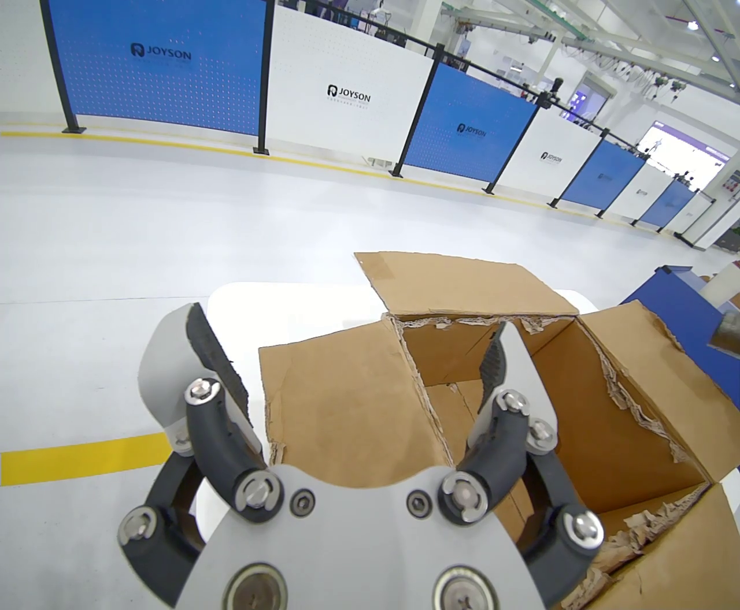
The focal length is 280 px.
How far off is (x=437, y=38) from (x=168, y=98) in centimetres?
505.6

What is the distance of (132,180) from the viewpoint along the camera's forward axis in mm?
1666

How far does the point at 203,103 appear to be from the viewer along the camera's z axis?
2111 mm

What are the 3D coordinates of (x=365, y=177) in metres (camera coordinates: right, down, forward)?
(0.058, -1.372, 2.790)

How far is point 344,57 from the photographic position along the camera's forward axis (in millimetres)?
2203

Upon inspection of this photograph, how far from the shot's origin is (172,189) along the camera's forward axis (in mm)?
1719

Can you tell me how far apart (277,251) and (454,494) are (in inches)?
64.81

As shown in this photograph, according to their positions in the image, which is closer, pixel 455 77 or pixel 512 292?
pixel 512 292

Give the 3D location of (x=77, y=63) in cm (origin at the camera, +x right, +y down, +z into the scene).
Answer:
(-195.2, -172.5, 164.5)

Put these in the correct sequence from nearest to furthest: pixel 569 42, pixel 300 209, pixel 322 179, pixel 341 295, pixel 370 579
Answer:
pixel 370 579
pixel 341 295
pixel 300 209
pixel 322 179
pixel 569 42

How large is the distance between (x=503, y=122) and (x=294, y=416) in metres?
4.09

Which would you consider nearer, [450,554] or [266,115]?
[450,554]

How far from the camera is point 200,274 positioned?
4.310 feet

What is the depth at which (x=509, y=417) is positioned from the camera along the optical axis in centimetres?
9.7

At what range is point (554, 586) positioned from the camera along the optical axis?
68 mm

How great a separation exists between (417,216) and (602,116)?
6028 millimetres

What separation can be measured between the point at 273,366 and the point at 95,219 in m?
1.79

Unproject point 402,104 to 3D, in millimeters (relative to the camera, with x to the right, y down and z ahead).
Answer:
(415, -2024, 2620)

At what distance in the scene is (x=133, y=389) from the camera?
894 mm

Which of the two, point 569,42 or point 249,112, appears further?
point 569,42

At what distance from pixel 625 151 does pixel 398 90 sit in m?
4.12

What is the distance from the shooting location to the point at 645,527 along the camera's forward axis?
198 millimetres

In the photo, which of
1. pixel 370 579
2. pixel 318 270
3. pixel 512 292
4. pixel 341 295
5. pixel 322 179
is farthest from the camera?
pixel 322 179
